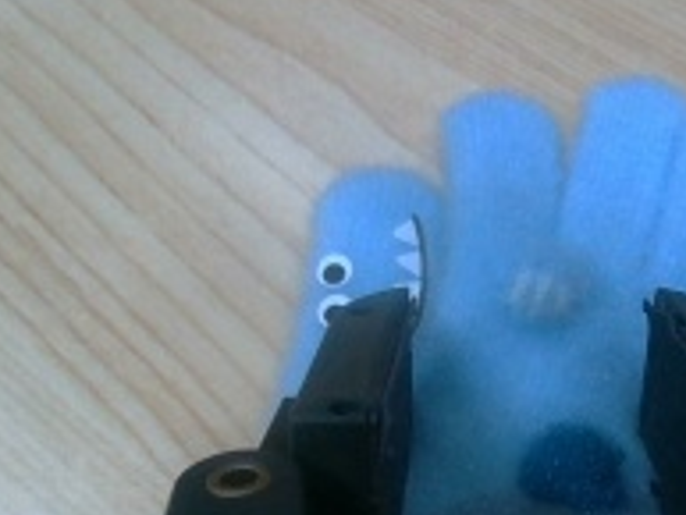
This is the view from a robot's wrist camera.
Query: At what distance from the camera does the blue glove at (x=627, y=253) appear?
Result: It's 10 cm away.
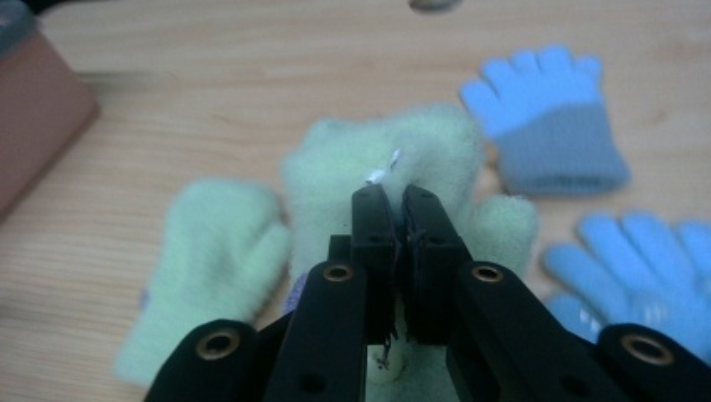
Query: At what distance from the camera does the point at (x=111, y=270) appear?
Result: It's 22 cm away.
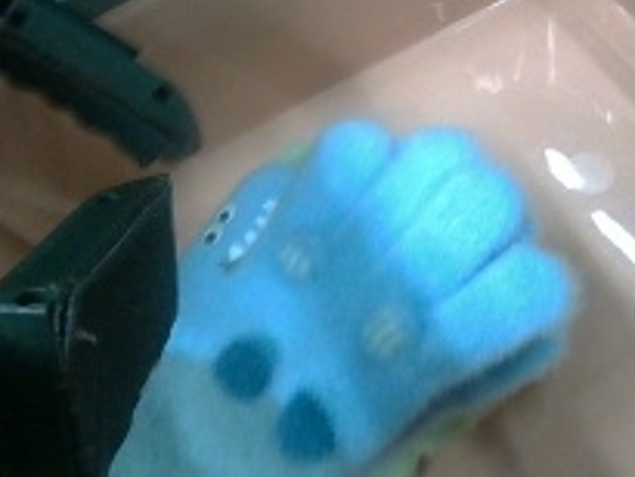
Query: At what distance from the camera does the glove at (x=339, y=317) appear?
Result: It's 15 cm away.
